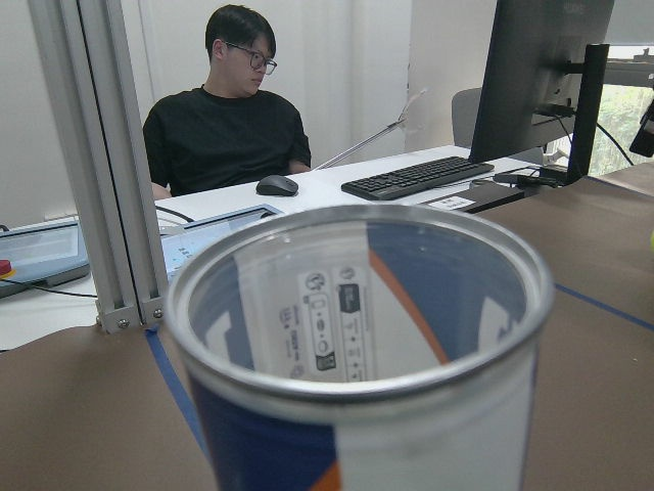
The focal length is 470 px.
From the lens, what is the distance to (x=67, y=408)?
35.8 centimetres

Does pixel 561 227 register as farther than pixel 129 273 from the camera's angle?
Yes

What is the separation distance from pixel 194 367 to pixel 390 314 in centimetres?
8.9

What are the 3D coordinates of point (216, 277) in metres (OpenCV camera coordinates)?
(-0.037, 0.010, 0.159)

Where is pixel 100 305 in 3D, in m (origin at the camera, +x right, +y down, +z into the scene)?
(-0.207, 0.053, 0.433)

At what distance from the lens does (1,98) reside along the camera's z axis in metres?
1.90

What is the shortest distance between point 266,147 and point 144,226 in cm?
110.4

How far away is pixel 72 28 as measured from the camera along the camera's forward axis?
348mm

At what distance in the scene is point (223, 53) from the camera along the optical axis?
136.9 cm

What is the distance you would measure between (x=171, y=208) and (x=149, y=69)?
1383 mm

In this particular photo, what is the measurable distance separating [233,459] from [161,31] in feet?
7.81

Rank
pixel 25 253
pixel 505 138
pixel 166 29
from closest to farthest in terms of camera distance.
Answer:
pixel 25 253, pixel 505 138, pixel 166 29

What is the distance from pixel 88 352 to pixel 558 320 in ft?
1.43

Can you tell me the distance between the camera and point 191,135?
1400 mm

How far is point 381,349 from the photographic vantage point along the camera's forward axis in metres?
0.19

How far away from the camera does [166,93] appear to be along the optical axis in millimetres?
2235

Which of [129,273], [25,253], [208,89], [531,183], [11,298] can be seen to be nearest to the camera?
[129,273]

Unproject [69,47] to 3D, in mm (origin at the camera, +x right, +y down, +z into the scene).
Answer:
(-192, -149, 353)

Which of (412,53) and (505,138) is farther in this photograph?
(412,53)

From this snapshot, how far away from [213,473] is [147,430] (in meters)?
0.07

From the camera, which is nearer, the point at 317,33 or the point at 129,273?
the point at 129,273

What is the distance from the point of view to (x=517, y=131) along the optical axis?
0.92 meters

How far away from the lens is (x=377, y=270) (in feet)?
0.59
